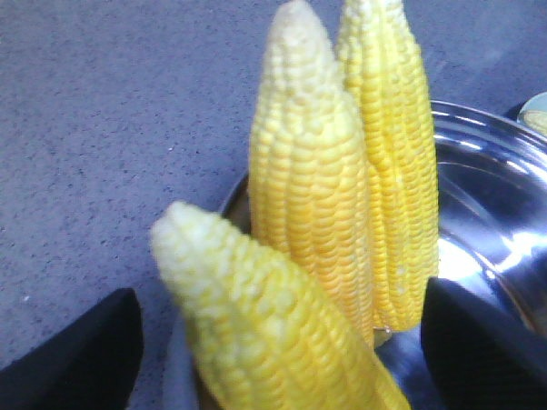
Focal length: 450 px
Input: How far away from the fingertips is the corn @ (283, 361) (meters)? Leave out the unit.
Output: 0.015
